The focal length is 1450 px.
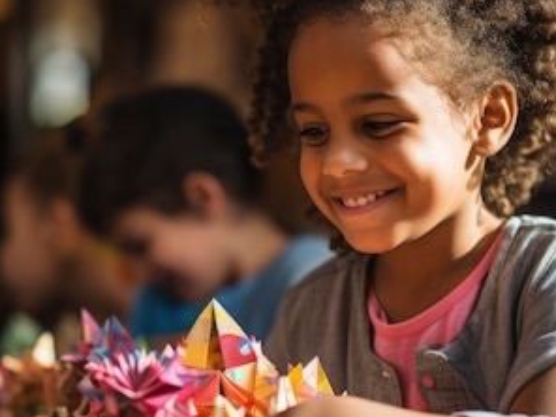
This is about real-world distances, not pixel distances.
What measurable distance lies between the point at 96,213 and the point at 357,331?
1606 mm

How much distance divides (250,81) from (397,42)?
1.48 ft

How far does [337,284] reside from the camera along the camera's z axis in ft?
6.04

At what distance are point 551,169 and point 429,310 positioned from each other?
0.30 metres

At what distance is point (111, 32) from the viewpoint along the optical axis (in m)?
8.70

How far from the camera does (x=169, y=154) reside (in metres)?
3.03

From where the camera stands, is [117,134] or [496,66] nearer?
[496,66]

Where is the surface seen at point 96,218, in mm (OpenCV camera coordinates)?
(-411, 23, 3302)

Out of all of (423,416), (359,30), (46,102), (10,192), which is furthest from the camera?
(46,102)

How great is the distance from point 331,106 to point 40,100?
321 inches

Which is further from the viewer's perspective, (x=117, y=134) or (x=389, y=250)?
(x=117, y=134)

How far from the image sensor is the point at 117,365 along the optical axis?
127 cm

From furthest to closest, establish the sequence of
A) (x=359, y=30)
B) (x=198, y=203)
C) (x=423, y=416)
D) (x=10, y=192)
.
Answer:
1. (x=10, y=192)
2. (x=198, y=203)
3. (x=359, y=30)
4. (x=423, y=416)

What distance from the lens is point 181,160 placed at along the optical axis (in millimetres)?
3023

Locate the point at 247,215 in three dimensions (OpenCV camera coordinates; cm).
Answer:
(-6, 1, 302)

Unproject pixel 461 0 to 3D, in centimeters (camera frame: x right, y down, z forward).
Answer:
(21, -24, 170)

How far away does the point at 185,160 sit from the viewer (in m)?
3.02

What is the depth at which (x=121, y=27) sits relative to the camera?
862 centimetres

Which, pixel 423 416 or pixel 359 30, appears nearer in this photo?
pixel 423 416

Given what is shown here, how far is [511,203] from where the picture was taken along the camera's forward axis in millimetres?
1828

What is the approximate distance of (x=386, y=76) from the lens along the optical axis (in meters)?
1.59

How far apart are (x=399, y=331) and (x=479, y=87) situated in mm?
300

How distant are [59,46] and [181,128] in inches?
261
